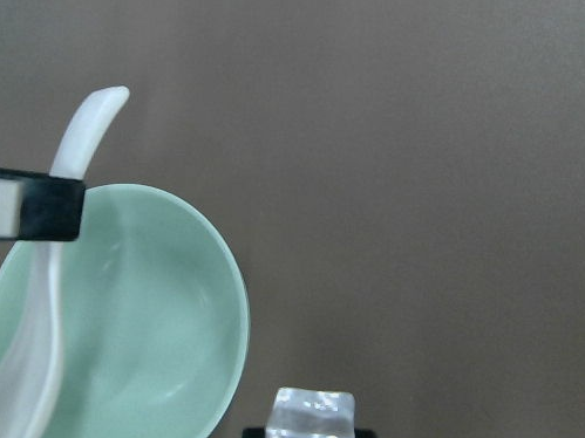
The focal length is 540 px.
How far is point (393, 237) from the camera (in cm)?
28.5
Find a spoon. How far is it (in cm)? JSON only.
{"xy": [33, 367], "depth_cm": 17.8}
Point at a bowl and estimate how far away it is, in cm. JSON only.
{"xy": [160, 308], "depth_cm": 29.9}
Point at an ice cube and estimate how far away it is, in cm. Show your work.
Location: (313, 415)
Endpoints: (269, 418), (353, 418)
Span in the image = 353 − 269 = 84 px
Actual span ≈ 2.1 cm
Depth = focal length × actual span ÷ span in the image = 540 × 2.1 ÷ 84 = 13.5 cm
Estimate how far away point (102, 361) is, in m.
0.297
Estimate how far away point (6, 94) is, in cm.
37.0
